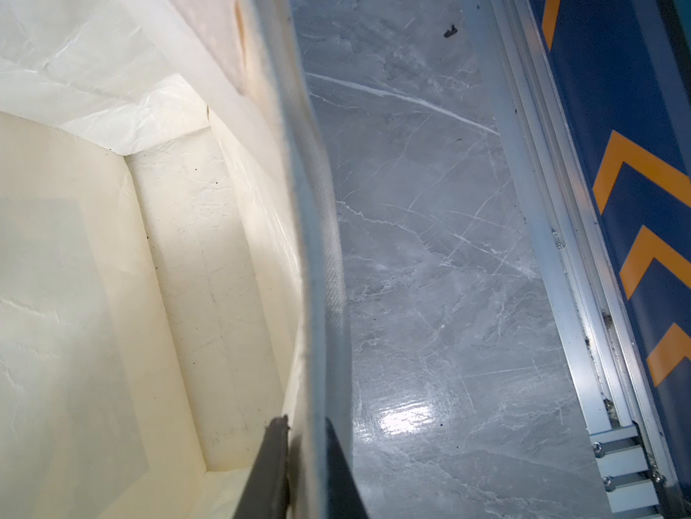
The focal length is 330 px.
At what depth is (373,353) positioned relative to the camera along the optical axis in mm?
338

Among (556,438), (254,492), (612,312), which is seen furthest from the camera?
(612,312)

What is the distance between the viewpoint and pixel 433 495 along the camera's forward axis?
34.3 cm

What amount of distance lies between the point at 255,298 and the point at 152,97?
0.632 feet

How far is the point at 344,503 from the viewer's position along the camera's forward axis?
6.7 centimetres

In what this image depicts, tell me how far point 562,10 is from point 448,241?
238mm

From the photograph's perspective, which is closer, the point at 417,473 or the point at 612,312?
the point at 417,473

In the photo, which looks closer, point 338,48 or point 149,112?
point 149,112

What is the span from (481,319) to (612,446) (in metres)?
0.18

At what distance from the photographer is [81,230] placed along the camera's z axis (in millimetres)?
262

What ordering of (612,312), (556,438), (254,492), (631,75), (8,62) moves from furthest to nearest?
(612,312), (556,438), (631,75), (8,62), (254,492)

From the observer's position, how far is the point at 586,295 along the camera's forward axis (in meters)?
0.37

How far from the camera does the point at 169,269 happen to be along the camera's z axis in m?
0.33

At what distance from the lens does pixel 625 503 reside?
14.44 inches

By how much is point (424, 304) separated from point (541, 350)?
0.11 metres

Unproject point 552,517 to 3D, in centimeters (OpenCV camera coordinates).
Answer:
(18.7, 22.1, 34.5)

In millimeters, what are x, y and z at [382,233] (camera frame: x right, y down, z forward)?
(33, -25, 335)

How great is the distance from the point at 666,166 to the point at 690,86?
0.193ft

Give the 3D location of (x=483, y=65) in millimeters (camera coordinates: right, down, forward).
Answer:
(131, -177, 342)

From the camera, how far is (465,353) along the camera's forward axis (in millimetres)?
340

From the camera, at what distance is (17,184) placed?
21.2cm

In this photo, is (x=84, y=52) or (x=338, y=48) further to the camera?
(x=338, y=48)

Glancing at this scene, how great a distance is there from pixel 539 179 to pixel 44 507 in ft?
1.61
